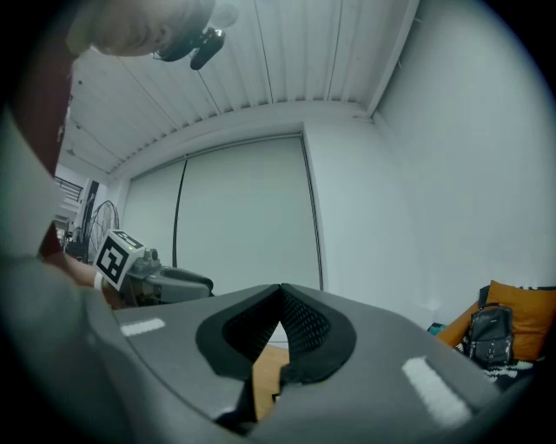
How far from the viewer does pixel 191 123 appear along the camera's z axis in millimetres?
1429

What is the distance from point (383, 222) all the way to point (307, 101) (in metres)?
1.664

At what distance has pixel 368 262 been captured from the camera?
970 millimetres

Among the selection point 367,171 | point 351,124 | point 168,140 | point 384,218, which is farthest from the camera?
point 168,140

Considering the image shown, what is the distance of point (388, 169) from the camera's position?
1.127 meters

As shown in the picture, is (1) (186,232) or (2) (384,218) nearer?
(2) (384,218)

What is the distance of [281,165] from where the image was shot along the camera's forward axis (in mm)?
1458

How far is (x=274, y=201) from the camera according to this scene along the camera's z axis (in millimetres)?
1370

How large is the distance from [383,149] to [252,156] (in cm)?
159.1

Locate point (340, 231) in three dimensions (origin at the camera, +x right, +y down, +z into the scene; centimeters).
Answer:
(51.0, 8.8, 105.4)

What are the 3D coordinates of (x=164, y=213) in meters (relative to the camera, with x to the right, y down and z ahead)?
(-1.632, -0.100, 1.509)

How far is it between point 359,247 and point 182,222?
1.977m

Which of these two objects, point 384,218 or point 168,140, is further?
point 168,140

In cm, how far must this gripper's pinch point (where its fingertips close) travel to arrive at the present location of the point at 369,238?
120.5

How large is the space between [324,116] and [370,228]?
56.78 inches

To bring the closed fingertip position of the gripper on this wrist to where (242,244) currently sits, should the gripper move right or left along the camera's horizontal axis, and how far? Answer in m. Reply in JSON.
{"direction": "left", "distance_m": 0.374}

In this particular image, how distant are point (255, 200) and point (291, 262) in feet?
2.427

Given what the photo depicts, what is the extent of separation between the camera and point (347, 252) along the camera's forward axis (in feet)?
3.311

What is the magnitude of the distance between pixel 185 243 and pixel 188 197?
1.960 feet

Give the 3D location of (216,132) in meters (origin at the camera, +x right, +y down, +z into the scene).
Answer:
(-0.815, -1.147, 1.412)

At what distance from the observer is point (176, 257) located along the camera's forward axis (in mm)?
1358

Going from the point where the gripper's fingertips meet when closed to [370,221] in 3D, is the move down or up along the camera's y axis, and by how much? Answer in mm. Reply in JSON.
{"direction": "up", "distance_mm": 46}

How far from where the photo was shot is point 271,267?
123.8 centimetres

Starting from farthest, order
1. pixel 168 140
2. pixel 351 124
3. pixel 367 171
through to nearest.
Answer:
pixel 168 140
pixel 351 124
pixel 367 171

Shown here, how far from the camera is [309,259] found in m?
1.220

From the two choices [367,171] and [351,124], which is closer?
[367,171]

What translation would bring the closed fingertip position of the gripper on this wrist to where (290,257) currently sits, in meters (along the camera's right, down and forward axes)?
(0.111, 0.300, 1.135)
